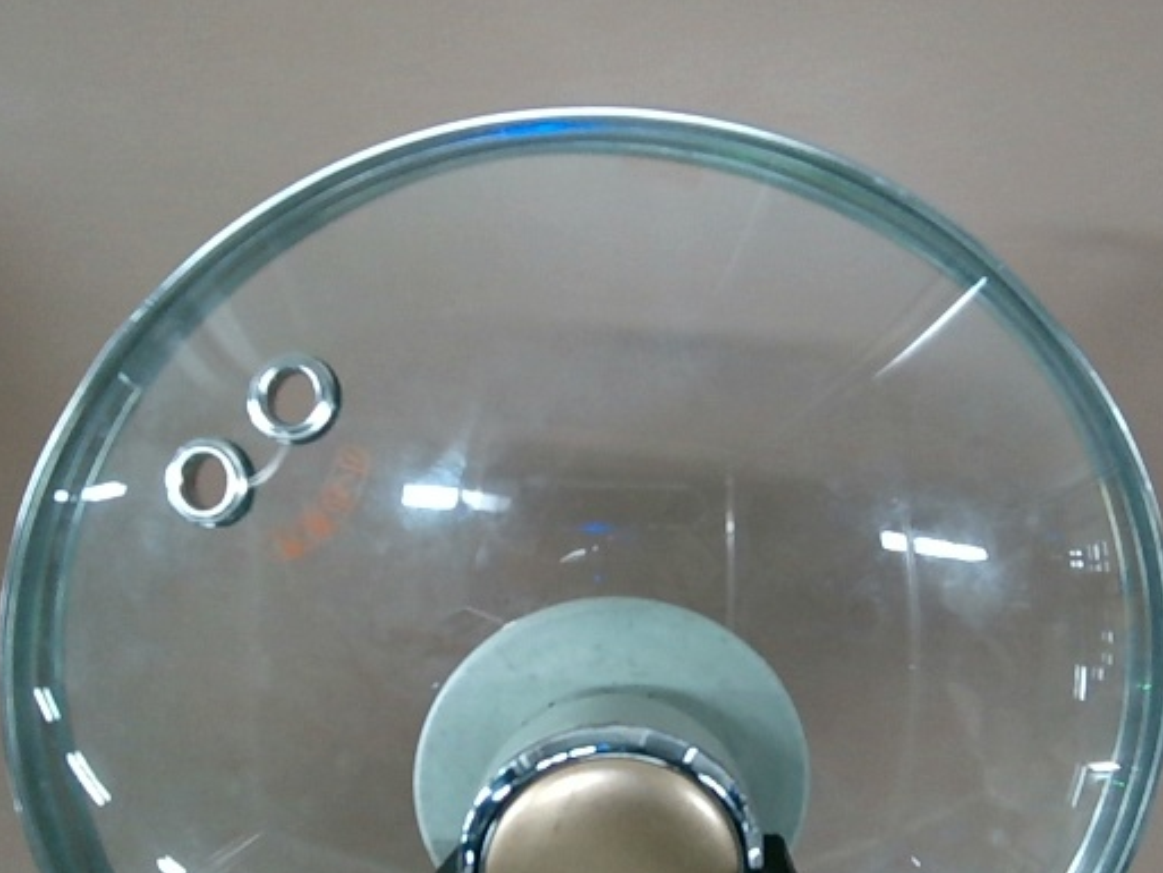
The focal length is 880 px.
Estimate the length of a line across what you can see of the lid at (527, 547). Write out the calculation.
Actual size: about 23.4 cm
Opposite edges: (13, 551), (1160, 543)
Size in pixels = sqrt((1160 - 13)^2 + (551 - 543)^2) = 1147 px
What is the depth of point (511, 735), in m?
0.163
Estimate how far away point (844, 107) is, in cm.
37.6
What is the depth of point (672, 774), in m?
0.133
